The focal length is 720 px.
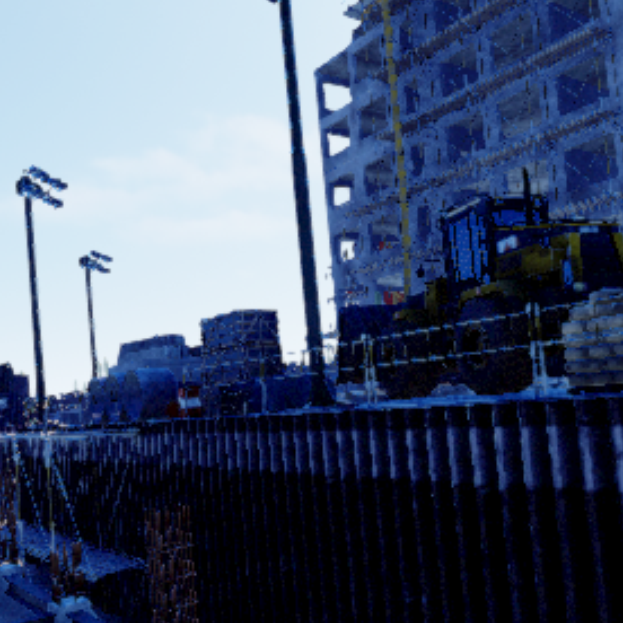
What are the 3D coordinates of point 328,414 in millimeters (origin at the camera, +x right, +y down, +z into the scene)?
(384, 2077, 14281)

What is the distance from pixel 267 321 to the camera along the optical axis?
19.2m

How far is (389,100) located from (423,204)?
309 inches

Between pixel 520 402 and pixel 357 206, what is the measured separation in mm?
41697

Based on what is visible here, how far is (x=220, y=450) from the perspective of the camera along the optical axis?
703 inches

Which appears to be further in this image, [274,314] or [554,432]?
[274,314]

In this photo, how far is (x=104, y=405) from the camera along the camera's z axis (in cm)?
2578

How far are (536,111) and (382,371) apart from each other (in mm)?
31625

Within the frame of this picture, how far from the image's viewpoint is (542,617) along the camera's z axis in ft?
32.7

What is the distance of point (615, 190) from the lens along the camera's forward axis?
34803mm

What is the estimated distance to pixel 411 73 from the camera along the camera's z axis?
46.6 metres

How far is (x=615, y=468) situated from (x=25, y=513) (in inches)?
1156

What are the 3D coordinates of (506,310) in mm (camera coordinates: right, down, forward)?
(3698, 7, 13328)

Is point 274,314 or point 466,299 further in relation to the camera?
point 274,314

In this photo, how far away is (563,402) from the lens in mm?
9824

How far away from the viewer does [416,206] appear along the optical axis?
4626cm

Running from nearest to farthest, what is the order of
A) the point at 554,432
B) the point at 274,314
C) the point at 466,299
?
the point at 554,432, the point at 466,299, the point at 274,314

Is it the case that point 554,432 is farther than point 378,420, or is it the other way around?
point 378,420

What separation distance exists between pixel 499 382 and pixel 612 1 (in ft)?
96.6

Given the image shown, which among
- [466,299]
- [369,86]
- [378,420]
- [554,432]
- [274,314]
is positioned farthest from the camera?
[369,86]

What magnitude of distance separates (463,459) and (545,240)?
14.9 feet

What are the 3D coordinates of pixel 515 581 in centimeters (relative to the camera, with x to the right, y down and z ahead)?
(307, 403, 1036)

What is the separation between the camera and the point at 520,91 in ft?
130
